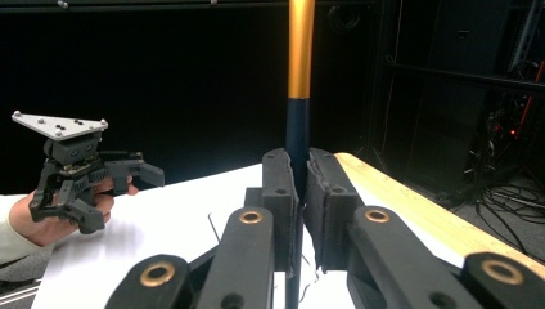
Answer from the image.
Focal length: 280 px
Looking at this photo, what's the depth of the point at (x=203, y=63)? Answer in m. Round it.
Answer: Roughly 1.1 m.
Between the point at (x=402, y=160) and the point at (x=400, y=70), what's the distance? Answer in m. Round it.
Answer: Roughly 0.5 m.
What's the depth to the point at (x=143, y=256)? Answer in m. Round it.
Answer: Roughly 0.4 m.
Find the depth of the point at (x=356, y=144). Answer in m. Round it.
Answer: Roughly 1.5 m.
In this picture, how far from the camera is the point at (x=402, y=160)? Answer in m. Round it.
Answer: Roughly 1.5 m.
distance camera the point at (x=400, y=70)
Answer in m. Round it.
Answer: Roughly 1.2 m.
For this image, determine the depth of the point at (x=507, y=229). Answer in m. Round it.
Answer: Roughly 1.3 m.
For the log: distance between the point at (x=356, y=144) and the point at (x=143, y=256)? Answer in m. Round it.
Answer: Roughly 1.3 m.
